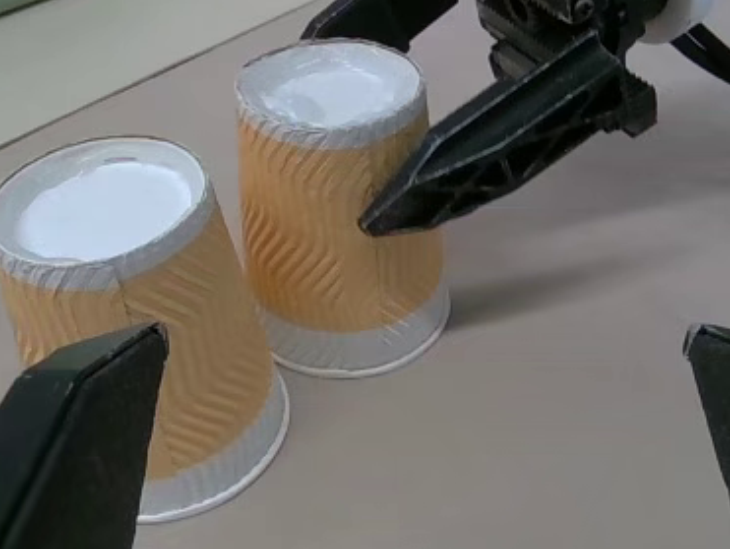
Does the spot at (x=715, y=280) or the spot at (x=180, y=530) sit farther from the camera?
[a] the spot at (x=180, y=530)
[b] the spot at (x=715, y=280)
[b]

Does the spot at (x=174, y=40) or the spot at (x=605, y=451) sit farther from the camera?
[a] the spot at (x=174, y=40)
[b] the spot at (x=605, y=451)
[a]

Does the spot at (x=24, y=81) or the spot at (x=679, y=280) sit farther from the camera?
[a] the spot at (x=679, y=280)
[b] the spot at (x=24, y=81)
[b]

Determine whether the spot at (x=361, y=280) is positioned at a distance of less than 11 cm from the camera.
[a] No
[b] Yes
[a]

Give an estimate of the distance between the spot at (x=180, y=530) and the spot at (x=174, y=40).
[a] 19 cm
[b] 12 cm
[c] 31 cm
[d] 8 cm
[c]

